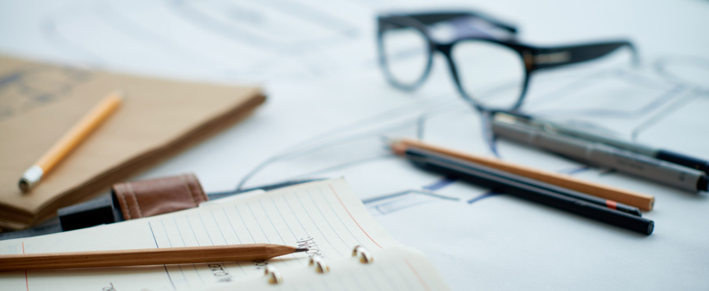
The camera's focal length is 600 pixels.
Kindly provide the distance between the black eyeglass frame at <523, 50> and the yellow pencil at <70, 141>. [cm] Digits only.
29.8

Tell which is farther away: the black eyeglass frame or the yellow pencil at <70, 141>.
black eyeglass frame

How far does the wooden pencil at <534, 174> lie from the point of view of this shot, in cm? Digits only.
31.9

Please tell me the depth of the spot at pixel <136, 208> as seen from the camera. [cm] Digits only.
29.1

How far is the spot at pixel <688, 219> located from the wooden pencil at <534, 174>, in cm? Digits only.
7.5

